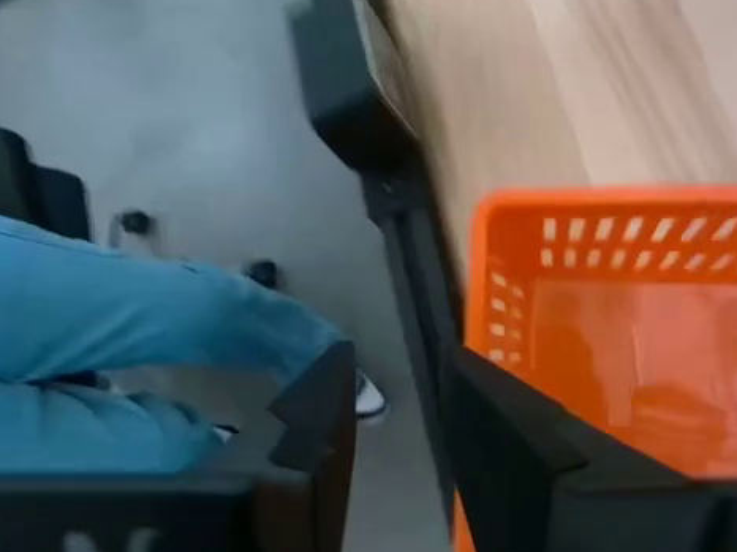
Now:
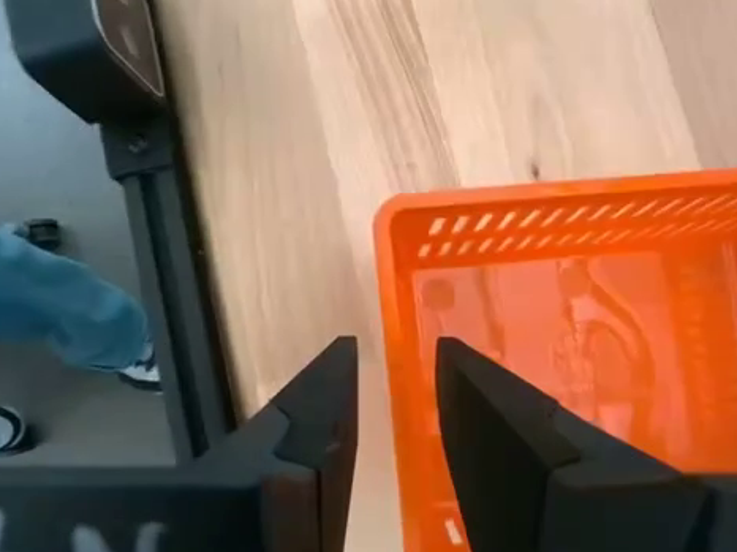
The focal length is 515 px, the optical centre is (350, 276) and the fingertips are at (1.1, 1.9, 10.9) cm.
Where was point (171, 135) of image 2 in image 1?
[421, 172]
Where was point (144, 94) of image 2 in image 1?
[406, 135]
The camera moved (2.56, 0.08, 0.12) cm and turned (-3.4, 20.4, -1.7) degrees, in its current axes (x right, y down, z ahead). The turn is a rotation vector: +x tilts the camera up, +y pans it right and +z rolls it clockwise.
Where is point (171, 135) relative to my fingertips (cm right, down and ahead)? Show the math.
In image 1: (421, 172)
Lens distortion: small
With the camera's turn undone = (421, 172) rotated by (3.4, -20.4, 1.7) degrees = (239, 137)
Shift in x = 239 - 171 = 68 px
Pixels from centre = 239 - 350 = -111 px
Depth = (focal length * move right - pixels from centre * move ahead) / shift = (515 * 2.56 - (-111) * 0.12) / 68 = (1318.4 - (-13.32)) / 68 = 1331.72 / 68 = 19.6 cm
Right of the camera = (x - centre x) * depth / focal length = (171 - 350) * 19.6 / 515 = -6.8 cm
Down from the camera = (y - centre y) * depth / focal length = (135 - 276) * 19.6 / 515 = -5.4 cm
From the fingertips = (right, down, depth) - fingertips = (-6.8, -5.4, 19.6) - (1.1, 1.9, 10.9) = (-7.9, -7.3, 8.7) cm
Would the fingertips close on that exact spot? no
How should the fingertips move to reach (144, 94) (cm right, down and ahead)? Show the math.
In image 1: (406, 135)
Lens distortion: small
With the camera's turn undone = (406, 135) rotated by (3.4, -20.4, 1.7) degrees = (224, 96)
Shift in x = 224 - 144 = 80 px
Pixels from centre = 224 - 350 = -126 px
Depth = (focal length * move right - pixels from centre * move ahead) / shift = (515 * 2.56 - (-126) * 0.12) / 80 = (1318.4 - (-15.12)) / 80 = 1333.52 / 80 = 16.7 cm
Right of the camera = (x - centre x) * depth / focal length = (144 - 350) * 16.7 / 515 = -6.7 cm
Down from the camera = (y - centre y) * depth / focal length = (94 - 276) * 16.7 / 515 = -5.9 cm
From the fingertips = (right, down, depth) - fingertips = (-6.7, -5.9, 16.7) - (1.1, 1.9, 10.9) = (-7.8, -7.8, 5.8) cm
Would the fingertips close on that exact spot? no
